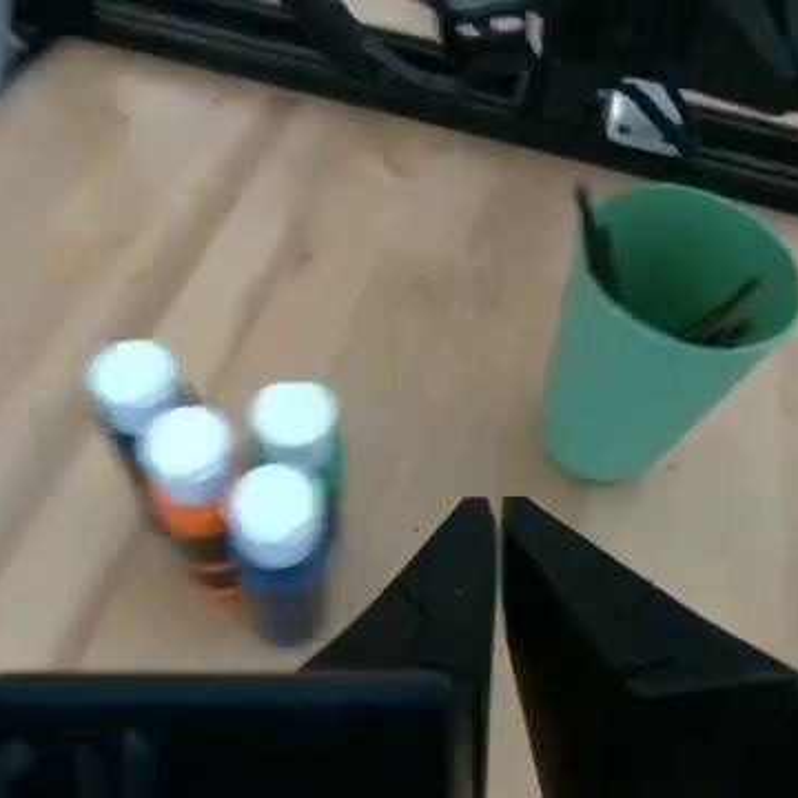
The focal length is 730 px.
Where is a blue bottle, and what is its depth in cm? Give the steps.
Position in the image: (278, 546)
Endpoints: (234, 558), (327, 551)
Size in pixels = √((327 - 234)² + (558 - 551)²) = 93 px
True size ≈ 2.9 cm
Distance = focal length × true size / size in pixels = 730 × 2.9 / 93 = 22.8 cm
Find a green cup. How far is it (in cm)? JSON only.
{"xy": [637, 380], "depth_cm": 26.3}
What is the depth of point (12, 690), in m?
0.035
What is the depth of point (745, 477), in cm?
35.5
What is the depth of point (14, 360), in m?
0.356
